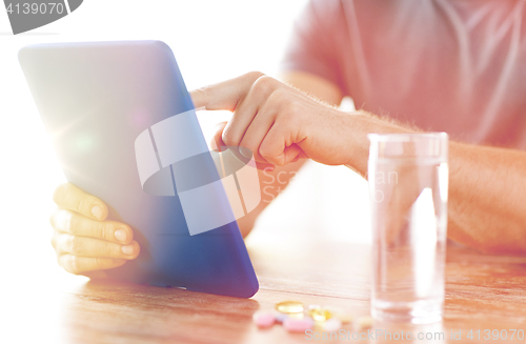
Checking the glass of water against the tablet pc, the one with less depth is the glass of water.
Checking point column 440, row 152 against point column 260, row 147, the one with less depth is point column 440, row 152.
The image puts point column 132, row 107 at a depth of 55 cm.
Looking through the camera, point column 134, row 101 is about 54 cm away.
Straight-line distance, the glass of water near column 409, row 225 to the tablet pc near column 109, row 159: 26 cm.
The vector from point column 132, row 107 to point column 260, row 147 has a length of 14 cm.
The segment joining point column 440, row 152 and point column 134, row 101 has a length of 24 cm.
